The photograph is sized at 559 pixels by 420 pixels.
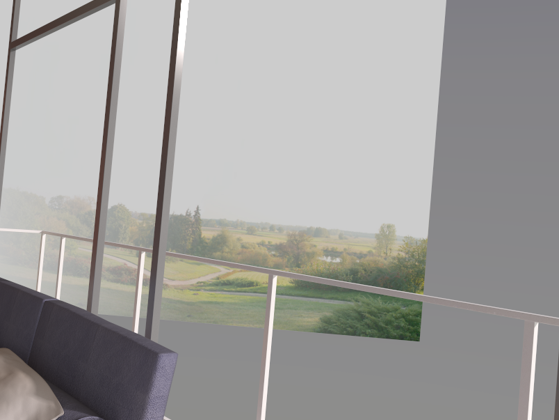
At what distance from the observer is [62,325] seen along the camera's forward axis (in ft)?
6.93

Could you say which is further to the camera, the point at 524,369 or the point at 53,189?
the point at 53,189

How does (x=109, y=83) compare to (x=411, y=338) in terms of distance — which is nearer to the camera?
(x=109, y=83)

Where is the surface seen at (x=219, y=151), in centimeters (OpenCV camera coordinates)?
(-214, -208, 2188)

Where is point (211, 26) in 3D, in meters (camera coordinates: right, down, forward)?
(-2.43, -6.55, 21.96)

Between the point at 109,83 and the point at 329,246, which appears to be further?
the point at 329,246

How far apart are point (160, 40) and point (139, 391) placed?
850 inches

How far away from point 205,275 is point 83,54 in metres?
8.98

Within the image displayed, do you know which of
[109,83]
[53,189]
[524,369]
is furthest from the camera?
[53,189]

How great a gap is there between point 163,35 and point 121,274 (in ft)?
28.4

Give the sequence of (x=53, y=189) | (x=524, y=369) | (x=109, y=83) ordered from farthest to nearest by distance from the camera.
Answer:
1. (x=53, y=189)
2. (x=109, y=83)
3. (x=524, y=369)

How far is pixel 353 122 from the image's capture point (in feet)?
72.5

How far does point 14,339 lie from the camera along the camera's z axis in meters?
2.39

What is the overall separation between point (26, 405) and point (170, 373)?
0.42 meters

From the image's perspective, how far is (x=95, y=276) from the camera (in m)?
2.90

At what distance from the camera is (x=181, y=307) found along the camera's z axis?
2169cm

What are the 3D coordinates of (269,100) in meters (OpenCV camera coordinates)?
(-0.36, -3.90, 22.00)

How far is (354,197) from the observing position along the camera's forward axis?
72.4 feet

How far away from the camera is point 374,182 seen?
22097 mm

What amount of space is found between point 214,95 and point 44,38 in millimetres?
6409

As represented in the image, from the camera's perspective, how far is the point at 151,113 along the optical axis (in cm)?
2181

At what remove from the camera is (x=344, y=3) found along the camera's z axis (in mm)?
22201

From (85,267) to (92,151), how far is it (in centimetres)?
412
